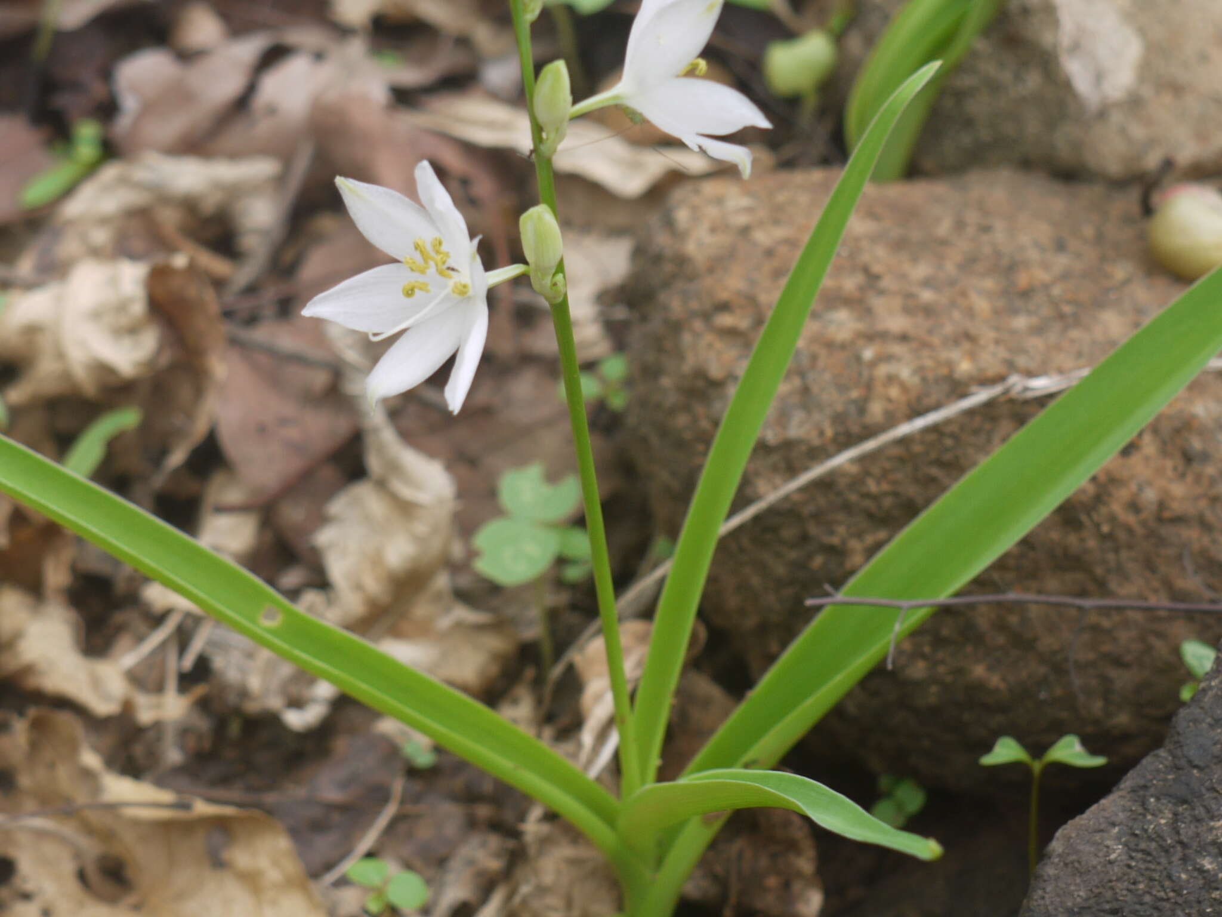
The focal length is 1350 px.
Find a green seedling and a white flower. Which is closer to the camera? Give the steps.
Green seedling: pixel (534, 538), depth ≈ 27.5 cm
White flower: pixel (414, 286), depth ≈ 18.8 cm
Depths: 18.8 < 27.5
Closer to the camera: white flower
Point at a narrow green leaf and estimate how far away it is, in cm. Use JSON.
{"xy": [747, 436], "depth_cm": 21.2}
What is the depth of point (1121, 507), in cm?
23.3
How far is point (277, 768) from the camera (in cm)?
27.9
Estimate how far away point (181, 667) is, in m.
0.294
